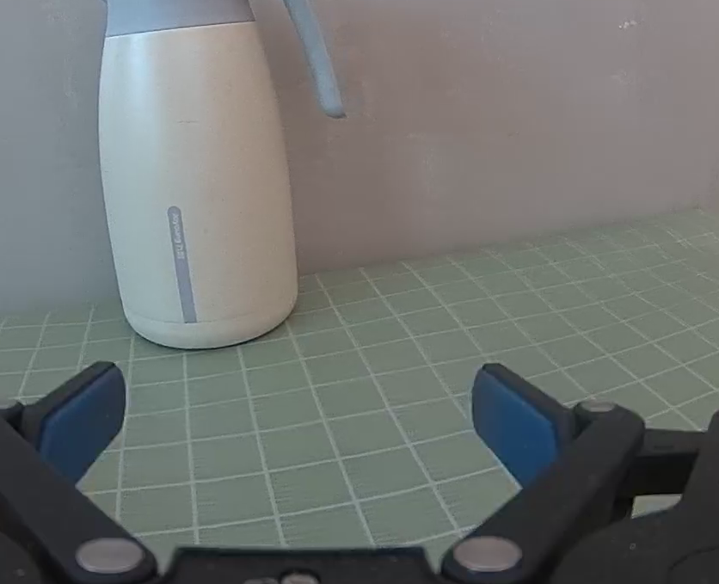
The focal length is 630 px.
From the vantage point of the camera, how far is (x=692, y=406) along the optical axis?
32.2 centimetres

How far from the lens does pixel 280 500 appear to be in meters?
0.286

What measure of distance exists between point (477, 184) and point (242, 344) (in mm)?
266

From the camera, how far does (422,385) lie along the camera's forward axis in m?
0.370

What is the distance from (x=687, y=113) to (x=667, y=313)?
297 mm

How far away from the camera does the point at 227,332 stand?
41.1cm

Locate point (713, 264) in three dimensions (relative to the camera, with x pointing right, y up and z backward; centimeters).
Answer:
(30.3, 1.6, -48.8)

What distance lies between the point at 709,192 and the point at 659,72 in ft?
0.515

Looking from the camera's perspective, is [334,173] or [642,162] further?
[642,162]

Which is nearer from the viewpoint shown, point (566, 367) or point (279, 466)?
point (279, 466)

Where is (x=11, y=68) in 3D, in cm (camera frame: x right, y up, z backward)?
(-27.4, 17.3, -43.1)

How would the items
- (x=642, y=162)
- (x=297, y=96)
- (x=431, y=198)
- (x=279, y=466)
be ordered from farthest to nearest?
1. (x=642, y=162)
2. (x=431, y=198)
3. (x=297, y=96)
4. (x=279, y=466)

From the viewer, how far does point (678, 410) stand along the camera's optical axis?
1.051ft

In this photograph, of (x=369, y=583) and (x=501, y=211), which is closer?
(x=369, y=583)

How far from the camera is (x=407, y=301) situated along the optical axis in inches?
18.36

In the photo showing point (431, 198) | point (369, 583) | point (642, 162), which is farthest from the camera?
point (642, 162)

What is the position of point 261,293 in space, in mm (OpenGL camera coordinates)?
(-65, -1, -419)

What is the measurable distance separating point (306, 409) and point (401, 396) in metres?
0.054

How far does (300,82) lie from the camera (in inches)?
19.24

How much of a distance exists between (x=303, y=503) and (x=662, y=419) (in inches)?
7.61

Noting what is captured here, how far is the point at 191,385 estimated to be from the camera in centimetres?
37.9

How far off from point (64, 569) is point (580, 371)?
0.355 metres

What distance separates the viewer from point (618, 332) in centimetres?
40.7
